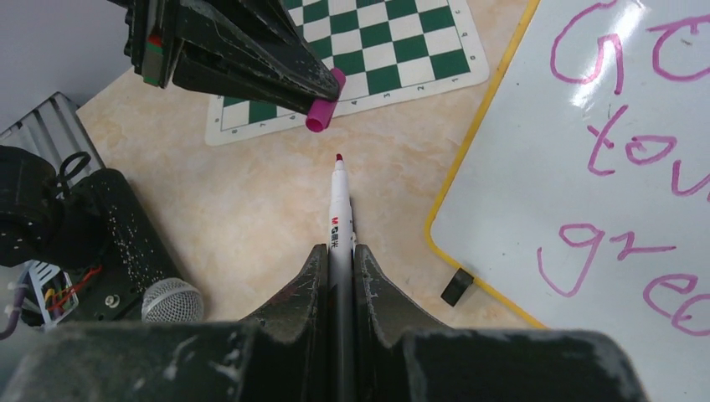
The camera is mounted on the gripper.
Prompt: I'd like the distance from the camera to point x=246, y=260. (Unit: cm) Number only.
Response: 36.0

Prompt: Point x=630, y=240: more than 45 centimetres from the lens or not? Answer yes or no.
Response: No.

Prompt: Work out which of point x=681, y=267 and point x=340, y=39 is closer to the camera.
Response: point x=681, y=267

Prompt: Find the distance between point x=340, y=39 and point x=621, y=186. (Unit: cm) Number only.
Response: 36.0

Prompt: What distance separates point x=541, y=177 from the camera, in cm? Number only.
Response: 22.8

